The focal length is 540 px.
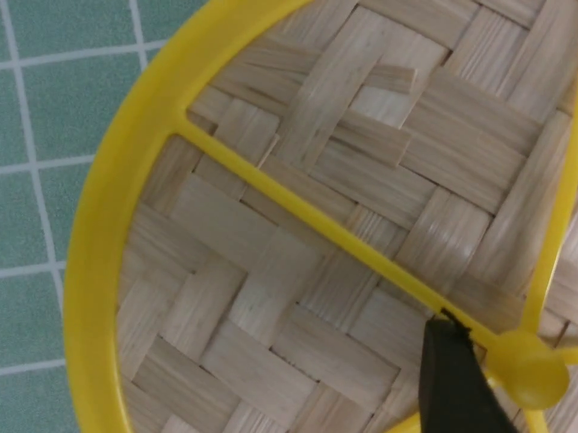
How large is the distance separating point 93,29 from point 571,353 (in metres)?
0.199

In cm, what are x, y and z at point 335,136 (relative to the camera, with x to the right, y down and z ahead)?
(1.2, -2.0, 13.9)

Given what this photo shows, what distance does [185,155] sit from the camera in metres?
0.144

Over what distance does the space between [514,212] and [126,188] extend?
10.0 centimetres

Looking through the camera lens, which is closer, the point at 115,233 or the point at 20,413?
the point at 115,233

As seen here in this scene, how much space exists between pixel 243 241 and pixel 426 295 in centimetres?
4.8

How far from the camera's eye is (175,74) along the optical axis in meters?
0.144

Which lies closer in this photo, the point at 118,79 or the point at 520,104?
the point at 520,104

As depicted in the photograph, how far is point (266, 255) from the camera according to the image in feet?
0.456

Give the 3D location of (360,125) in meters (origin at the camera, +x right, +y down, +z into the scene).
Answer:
(0.018, -0.023, 0.138)

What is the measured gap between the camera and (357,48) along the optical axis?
142 mm

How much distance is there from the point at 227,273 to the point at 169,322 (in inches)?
0.80

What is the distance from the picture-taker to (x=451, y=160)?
0.136 meters

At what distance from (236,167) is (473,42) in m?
0.068

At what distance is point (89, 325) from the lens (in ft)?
0.478

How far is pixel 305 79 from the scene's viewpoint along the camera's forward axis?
0.142 meters

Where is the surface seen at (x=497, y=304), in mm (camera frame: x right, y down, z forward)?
(53, 22, 135)

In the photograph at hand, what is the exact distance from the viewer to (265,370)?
14.0 centimetres

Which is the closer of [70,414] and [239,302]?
[239,302]

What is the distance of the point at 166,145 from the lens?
145 mm
